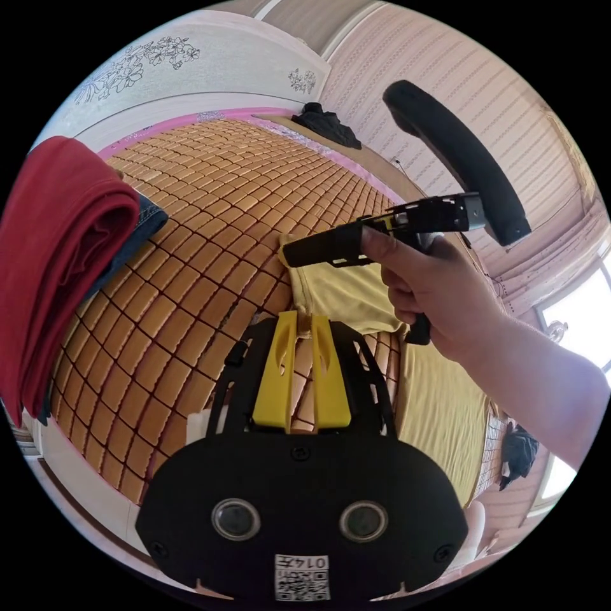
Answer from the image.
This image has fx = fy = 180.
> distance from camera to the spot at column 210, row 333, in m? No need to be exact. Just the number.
0.15
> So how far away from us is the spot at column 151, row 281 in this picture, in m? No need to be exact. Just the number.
0.14
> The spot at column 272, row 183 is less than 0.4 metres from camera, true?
yep
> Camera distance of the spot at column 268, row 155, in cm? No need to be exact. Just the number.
33
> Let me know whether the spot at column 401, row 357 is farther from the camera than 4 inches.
yep
